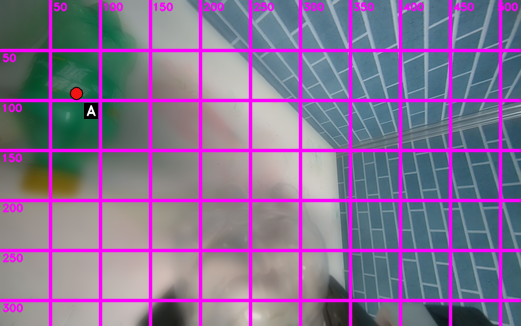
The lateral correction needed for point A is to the left.
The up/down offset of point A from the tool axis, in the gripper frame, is eight centimetres up.
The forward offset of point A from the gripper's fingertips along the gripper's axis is nine centimetres.
